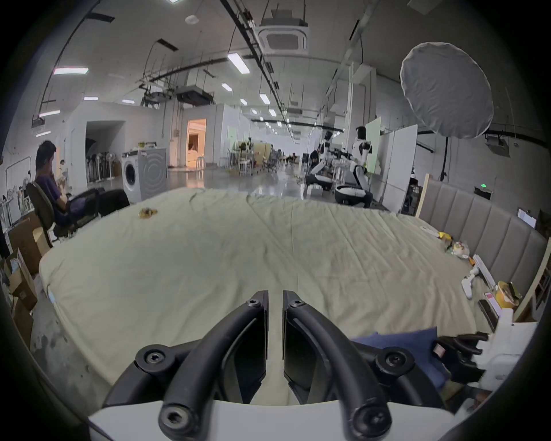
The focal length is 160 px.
What depth does the camera see pixel (182,106) at (m)? Reply in plain English. The depth is 5.50 metres.
Quick one: pixel (242,175) nearer the lens than pixel (201,240)? No
How far does pixel (173,100) lie from the point of view of this shot (m)? Reply in plain English. It's roughly 4.91 metres from the lens.
I need to know if pixel (399,165) is closer than 6 metres to the camera. Yes
Estimate the distance that separates pixel (242,175) and pixel (191,101). [m] Reply in plain English. They're about 4.26 metres apart.
